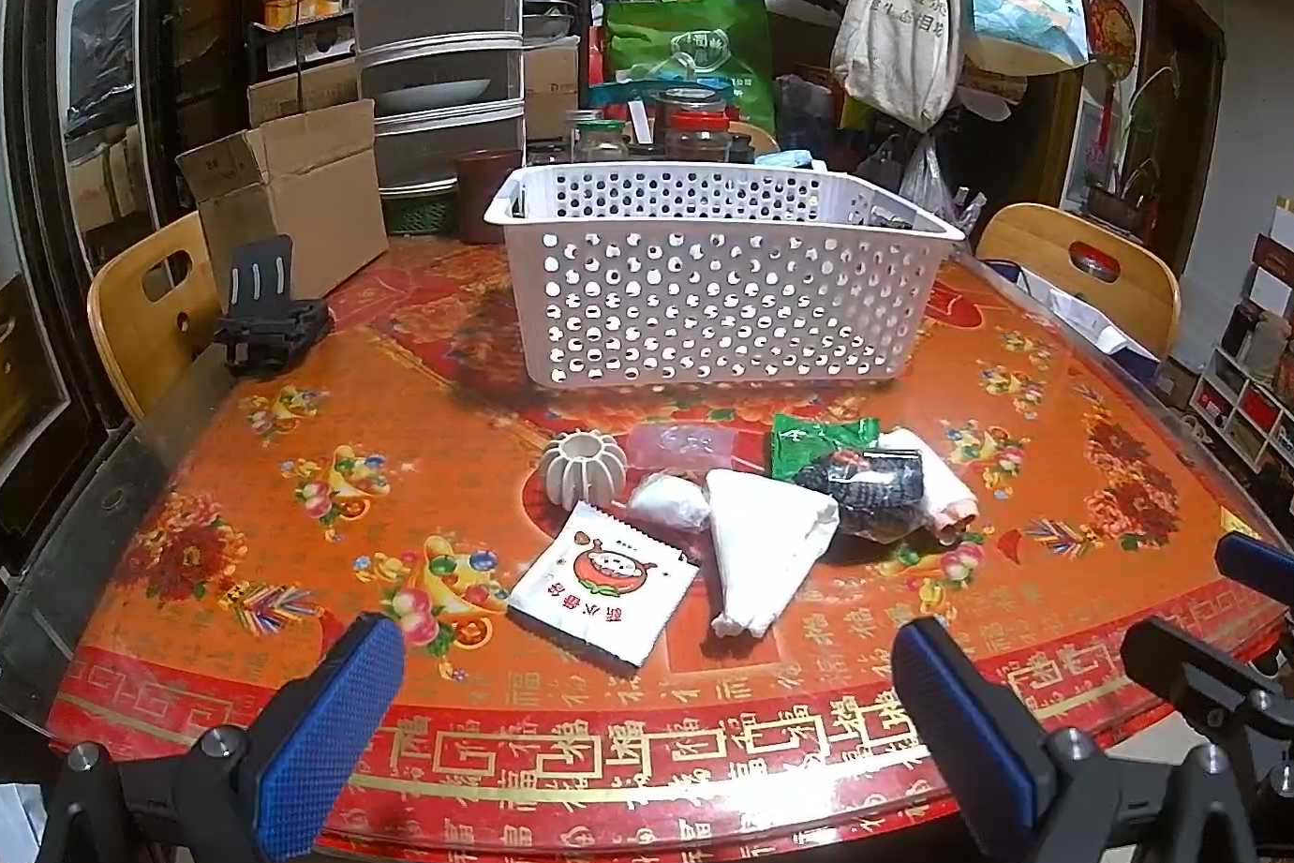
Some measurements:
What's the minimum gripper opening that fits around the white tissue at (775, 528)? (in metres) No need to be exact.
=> 0.05
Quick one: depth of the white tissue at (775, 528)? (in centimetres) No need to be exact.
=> 24
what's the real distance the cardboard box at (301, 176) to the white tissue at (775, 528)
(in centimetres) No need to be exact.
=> 53
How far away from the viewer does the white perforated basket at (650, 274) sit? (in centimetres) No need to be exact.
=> 32
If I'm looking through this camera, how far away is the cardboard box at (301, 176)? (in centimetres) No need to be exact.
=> 44
